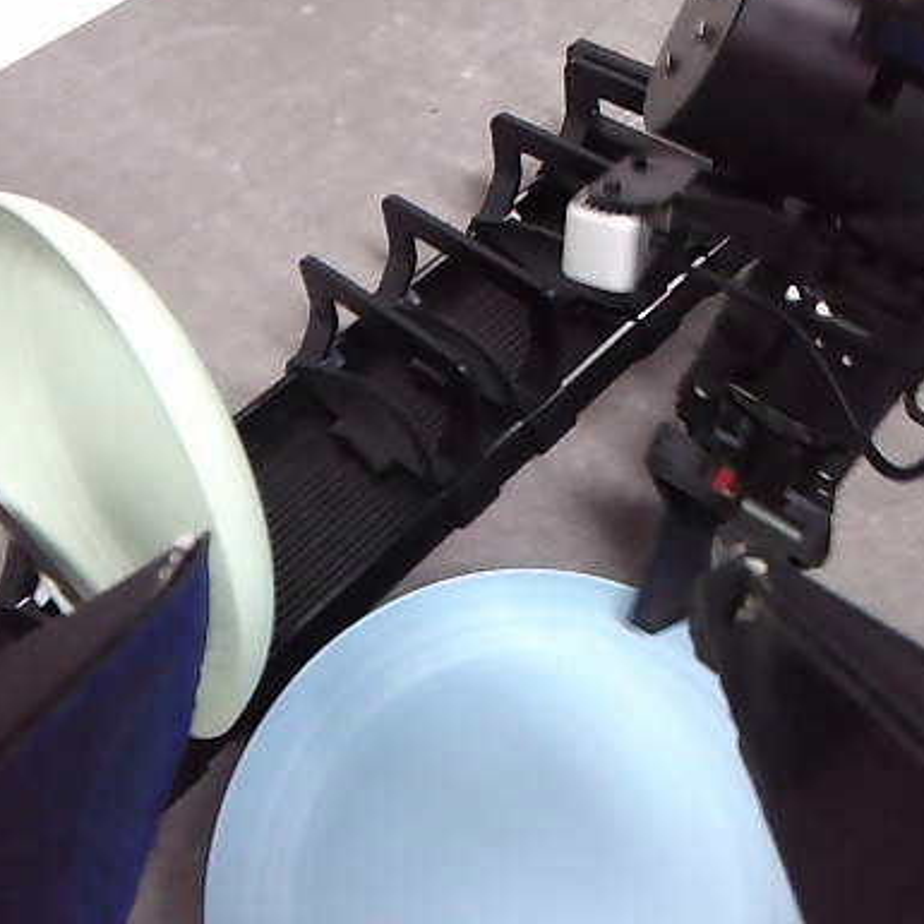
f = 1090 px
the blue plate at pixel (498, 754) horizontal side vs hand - Right
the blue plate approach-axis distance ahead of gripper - 20.7 cm
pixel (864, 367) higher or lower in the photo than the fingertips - Higher
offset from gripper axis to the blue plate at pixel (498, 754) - 1.4 cm to the right and 20.7 cm down
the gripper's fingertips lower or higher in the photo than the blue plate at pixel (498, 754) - Higher
